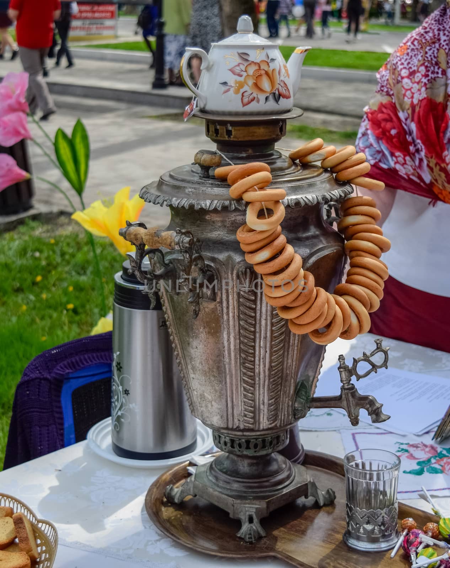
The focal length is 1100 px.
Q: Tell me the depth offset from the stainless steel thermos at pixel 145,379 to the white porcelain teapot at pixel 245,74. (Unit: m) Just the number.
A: -0.21
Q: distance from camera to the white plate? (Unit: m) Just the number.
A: 1.65
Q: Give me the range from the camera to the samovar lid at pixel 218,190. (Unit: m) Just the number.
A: 1.37
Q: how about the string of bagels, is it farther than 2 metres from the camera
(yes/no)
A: No.
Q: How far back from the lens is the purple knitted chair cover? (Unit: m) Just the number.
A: 1.85
